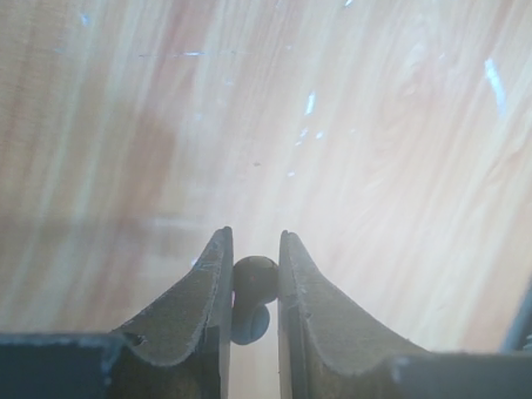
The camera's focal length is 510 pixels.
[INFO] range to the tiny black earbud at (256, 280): 13.9 cm
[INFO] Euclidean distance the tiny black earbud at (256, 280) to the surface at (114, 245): 5.3 cm
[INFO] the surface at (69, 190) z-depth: 15.1 cm
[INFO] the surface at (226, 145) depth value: 17.3 cm
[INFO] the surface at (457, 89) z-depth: 22.4 cm
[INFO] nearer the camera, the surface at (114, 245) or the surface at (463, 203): the surface at (114, 245)
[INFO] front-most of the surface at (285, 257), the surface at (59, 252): the surface at (285, 257)
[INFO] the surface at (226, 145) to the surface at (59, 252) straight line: 6.4 cm
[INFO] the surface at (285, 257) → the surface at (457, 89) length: 14.6 cm
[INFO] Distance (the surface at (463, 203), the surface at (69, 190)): 18.9 cm
